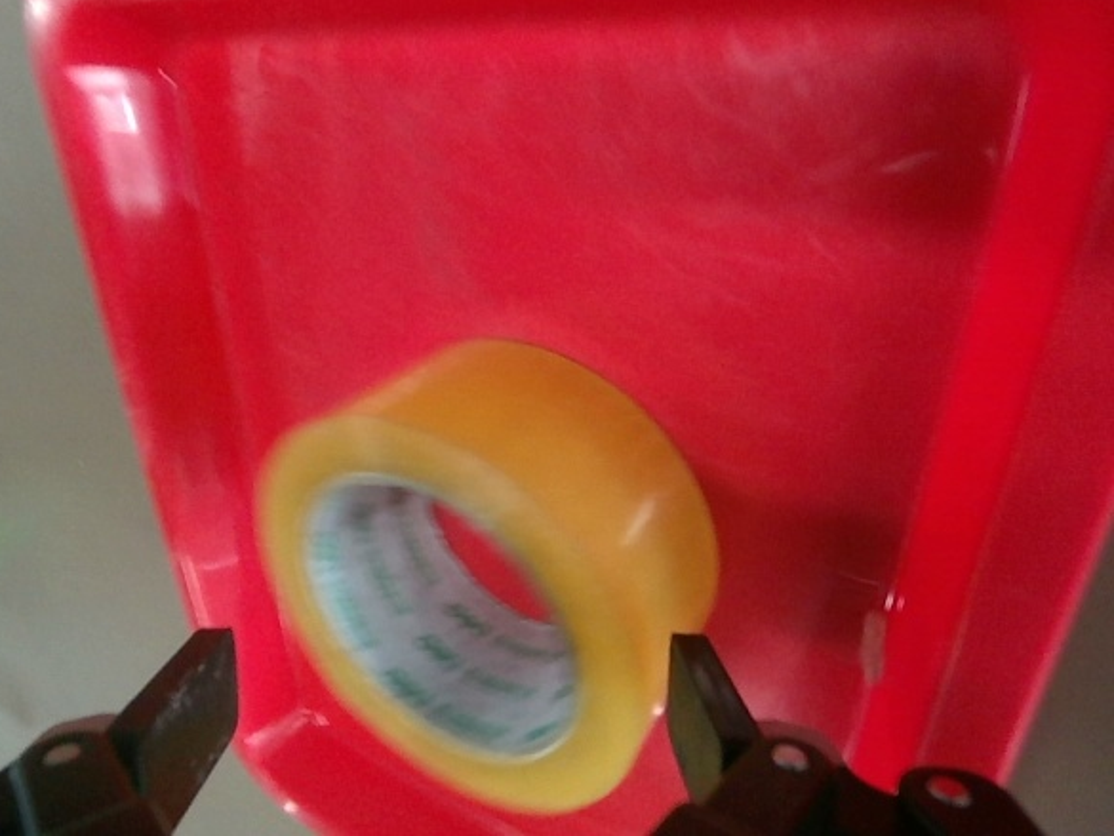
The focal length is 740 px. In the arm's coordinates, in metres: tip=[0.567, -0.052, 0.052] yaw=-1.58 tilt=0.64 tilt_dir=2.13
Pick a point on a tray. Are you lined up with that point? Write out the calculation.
Tray: at (1038, 400)
Going straight down, the gripper lands at: (573, 521)
Gap right in the image ≈ 0.092 m
Gap up in the image ≈ 0.069 m
Image right, in the arm's axes = (cos(yaw), sin(yaw)) = (cos(-1.58), sin(-1.58)) = (-0.009, -1.000)
Image up, in the arm's axes = (-sin(yaw), cos(yaw)) = (1.000, -0.009)
Move = gap right × image right + gap up × image up = 0.092 × (-0.009, -1.000) + 0.069 × (1.000, -0.009) = (0.068, -0.093) m
Target = tip + move = (0.567, -0.052) + (0.068, -0.093) = (0.635, -0.145) m
Distance to move = √(0.068² + (-0.093)²) = 0.115 m
Lined up (within 0.02 m)? 0.115 ≥ 0.02, so no
